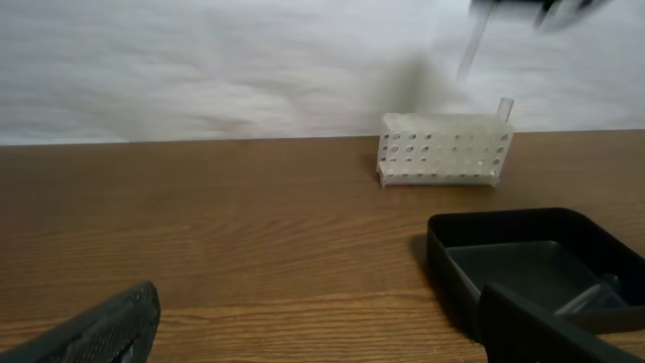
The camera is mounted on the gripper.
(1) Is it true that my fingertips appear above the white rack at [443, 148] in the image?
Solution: No.
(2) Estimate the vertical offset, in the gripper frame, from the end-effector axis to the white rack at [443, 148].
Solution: The gripper should go 8.7 cm down.
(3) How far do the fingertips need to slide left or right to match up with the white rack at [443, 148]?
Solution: Something like 17.1 cm right.
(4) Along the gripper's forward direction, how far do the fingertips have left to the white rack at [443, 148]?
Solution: Roughly 36.9 cm ahead of the tips.
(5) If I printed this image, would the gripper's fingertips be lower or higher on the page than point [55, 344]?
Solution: In the image, the gripper's fingertips appear higher than point [55, 344].
